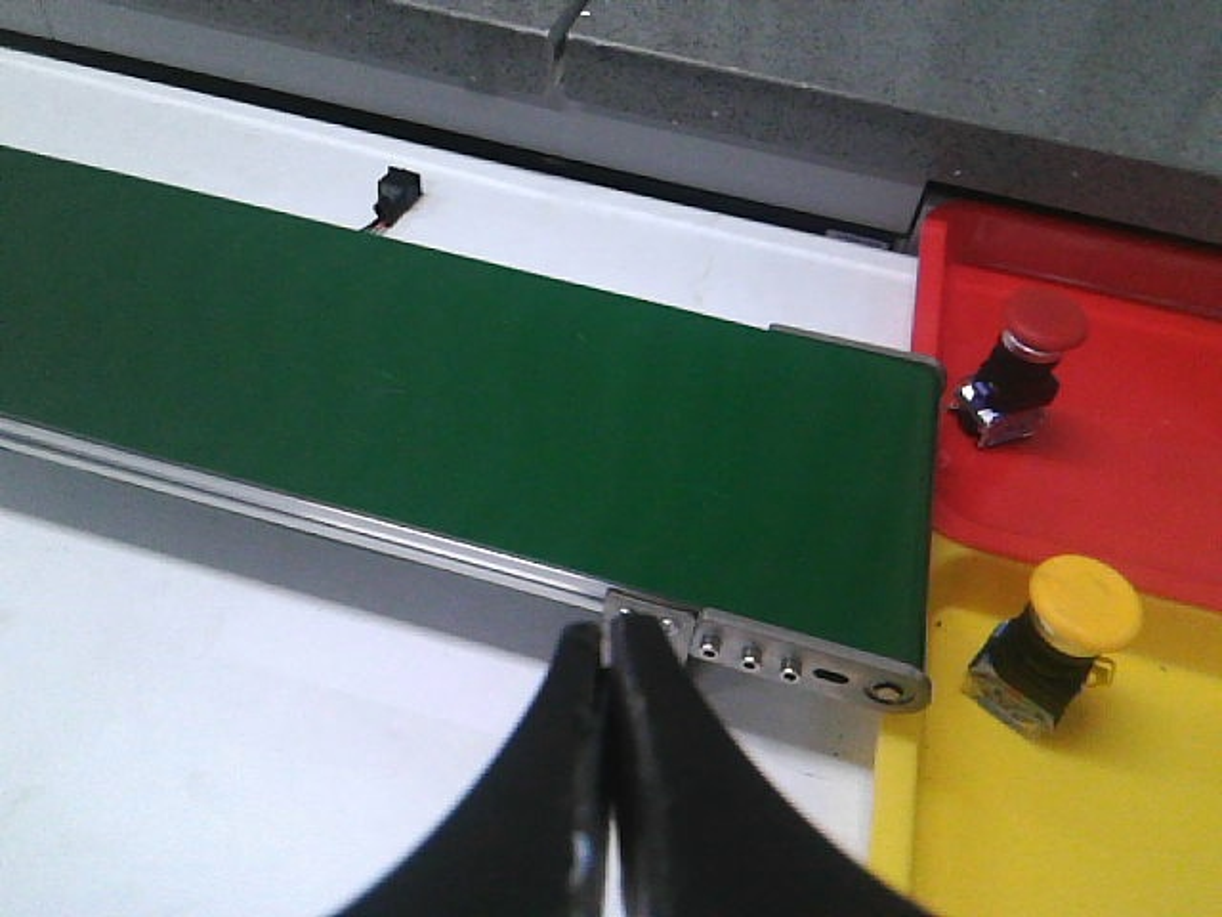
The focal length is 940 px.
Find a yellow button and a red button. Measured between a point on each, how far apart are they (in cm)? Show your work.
Yellow button: pixel (1089, 610), depth ~ 32.9 cm
Red button: pixel (1045, 319), depth ~ 42.5 cm
Gap in the image plane ~ 11.6 cm
Depth gap = 42.5 - 32.9 = 9.6 cm
Distance = sqrt(gap in the image plane**2 + depth gap**2) = sqrt(11.6**2 + 9.6**2) = 15.1 cm
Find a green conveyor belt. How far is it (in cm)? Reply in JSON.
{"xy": [634, 444], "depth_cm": 37.3}
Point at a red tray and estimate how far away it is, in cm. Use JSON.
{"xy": [1117, 482], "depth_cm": 46.8}
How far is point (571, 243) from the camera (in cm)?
56.0
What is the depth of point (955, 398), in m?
0.478
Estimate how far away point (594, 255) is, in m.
0.555
